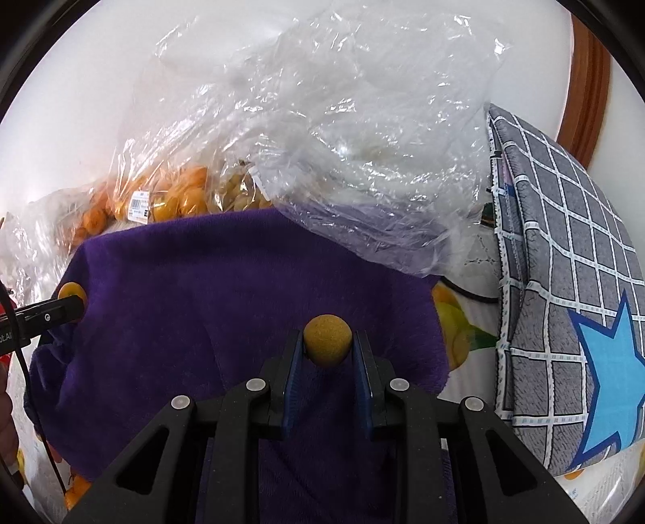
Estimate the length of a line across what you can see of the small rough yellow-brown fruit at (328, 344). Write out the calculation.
Physical size ~ 2.6 cm
Endpoints: (323, 314), (333, 366)
Size in pixels = sqrt((333 - 323)**2 + (366 - 314)**2) = 53 px
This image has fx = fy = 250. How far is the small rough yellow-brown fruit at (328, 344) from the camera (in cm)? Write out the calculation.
Distance from the camera = focal length * physical size / size in pixels = 250 * 2.6 / 53 = 12.3 cm
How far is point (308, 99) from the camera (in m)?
0.162
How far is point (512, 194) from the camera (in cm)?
15.2
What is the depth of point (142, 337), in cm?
14.6
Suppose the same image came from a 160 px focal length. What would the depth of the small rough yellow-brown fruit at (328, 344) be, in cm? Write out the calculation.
Distance from the camera = focal length * physical size / size in pixels = 160 * 2.6 / 53 = 7.8 cm
